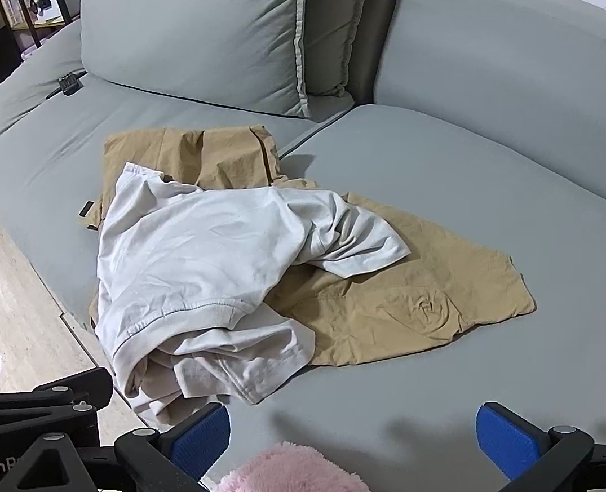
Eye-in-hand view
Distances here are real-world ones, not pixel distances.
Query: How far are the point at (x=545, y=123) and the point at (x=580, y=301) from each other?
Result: 31.5 centimetres.
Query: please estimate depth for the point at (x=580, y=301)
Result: 40.3 centimetres.
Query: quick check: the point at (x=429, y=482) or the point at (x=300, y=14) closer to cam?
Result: The point at (x=429, y=482).
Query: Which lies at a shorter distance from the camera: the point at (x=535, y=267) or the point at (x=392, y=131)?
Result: The point at (x=535, y=267).
